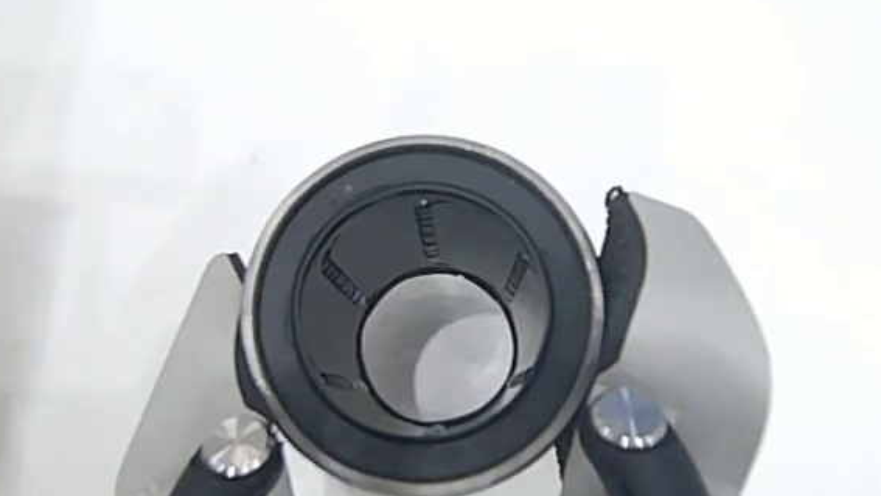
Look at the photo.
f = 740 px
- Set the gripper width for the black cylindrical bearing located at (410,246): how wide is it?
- 5 cm
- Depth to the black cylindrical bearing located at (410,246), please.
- 12 cm
